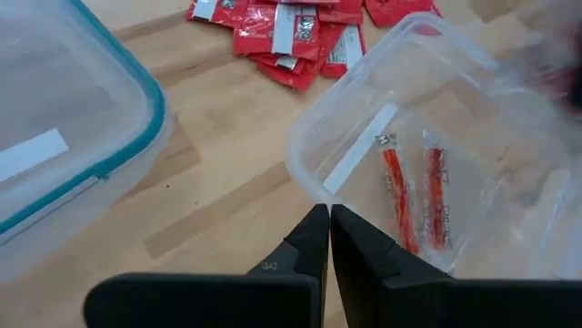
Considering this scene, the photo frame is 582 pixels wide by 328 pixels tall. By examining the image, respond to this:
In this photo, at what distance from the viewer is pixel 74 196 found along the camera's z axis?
0.12 metres

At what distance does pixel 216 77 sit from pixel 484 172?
0.831 feet

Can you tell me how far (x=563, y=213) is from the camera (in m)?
0.27

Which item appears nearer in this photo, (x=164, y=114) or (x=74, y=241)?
(x=164, y=114)

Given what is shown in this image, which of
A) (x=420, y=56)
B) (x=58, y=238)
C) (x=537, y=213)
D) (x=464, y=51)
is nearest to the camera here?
(x=58, y=238)

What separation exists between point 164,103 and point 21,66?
0.527 feet

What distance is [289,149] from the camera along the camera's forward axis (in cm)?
15.8

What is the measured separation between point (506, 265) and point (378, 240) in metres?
0.23

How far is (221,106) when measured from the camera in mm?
237

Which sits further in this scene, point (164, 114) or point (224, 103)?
point (224, 103)

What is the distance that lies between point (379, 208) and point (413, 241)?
0.04 meters

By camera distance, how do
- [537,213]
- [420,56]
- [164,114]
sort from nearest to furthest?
[164,114], [537,213], [420,56]

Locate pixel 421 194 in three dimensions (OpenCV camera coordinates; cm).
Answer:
(10.6, 2.3, 24.3)

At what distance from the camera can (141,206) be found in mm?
197

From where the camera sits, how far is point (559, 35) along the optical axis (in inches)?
14.71

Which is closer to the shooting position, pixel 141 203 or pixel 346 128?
pixel 141 203

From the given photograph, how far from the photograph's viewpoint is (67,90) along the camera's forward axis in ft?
0.70

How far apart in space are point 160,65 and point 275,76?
3.74 inches

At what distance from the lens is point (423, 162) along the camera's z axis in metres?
0.26

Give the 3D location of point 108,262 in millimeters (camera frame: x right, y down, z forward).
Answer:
(-115, 60, 181)

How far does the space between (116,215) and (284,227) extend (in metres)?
0.11

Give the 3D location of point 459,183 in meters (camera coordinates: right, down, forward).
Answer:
(0.146, 0.015, 0.257)

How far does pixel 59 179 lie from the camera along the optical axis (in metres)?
0.12
